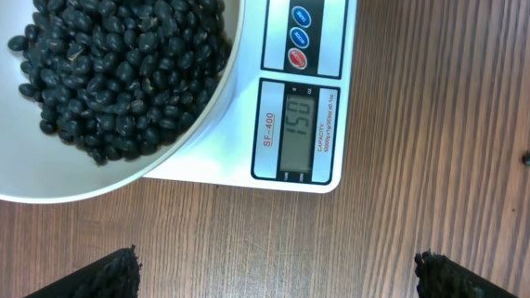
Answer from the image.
(1) What is the Euclidean distance from the gripper fingertips to the scale at (271, 149), in mm?
Solution: ~116 mm.
(2) Are the gripper and the display at (296, 149) aligned to within 28 mm? True or false?
Solution: True.
(3) Please give the three-axis offset from the jaws to the bowl at (42, 173). (Unit: mm)
Solution: Left 122 mm, up 1 mm, forward 60 mm.
